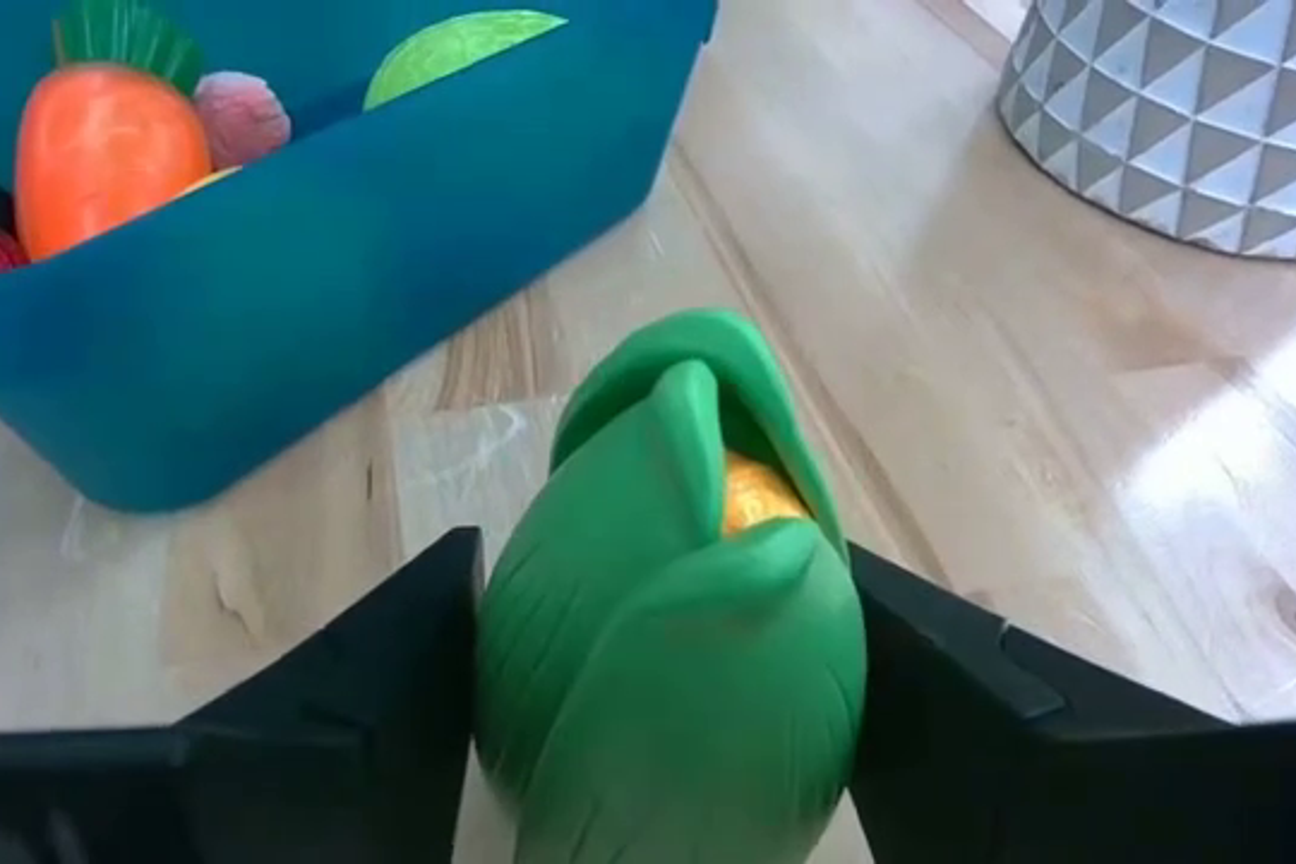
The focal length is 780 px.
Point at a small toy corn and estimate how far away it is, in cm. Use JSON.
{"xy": [673, 598], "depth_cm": 6.8}
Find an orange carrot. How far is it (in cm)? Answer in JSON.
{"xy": [99, 145], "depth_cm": 15.5}
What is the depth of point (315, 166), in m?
0.12
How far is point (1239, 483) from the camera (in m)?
0.17
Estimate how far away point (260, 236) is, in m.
0.12
